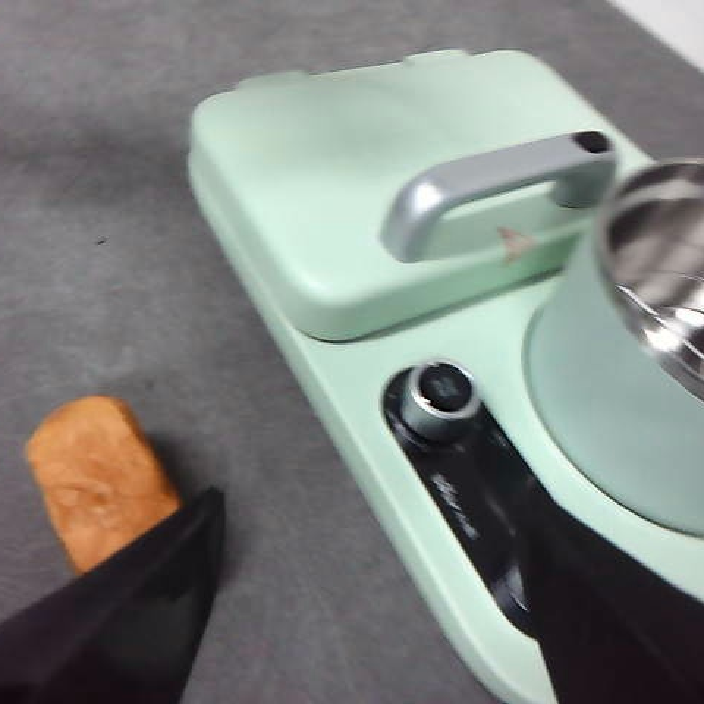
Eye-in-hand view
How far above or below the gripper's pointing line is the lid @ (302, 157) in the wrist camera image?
41 mm up
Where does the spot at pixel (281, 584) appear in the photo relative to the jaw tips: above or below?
below
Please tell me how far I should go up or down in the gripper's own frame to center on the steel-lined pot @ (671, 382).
28 mm down
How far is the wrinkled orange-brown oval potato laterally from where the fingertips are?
106 mm to the left
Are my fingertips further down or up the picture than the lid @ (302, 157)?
down
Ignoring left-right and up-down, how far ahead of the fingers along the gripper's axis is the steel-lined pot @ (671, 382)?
around 122 mm
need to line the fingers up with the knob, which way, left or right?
right
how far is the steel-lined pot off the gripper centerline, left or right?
112 mm to the right
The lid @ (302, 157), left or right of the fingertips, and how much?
35 mm to the left
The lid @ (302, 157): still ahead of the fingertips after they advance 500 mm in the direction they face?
nope
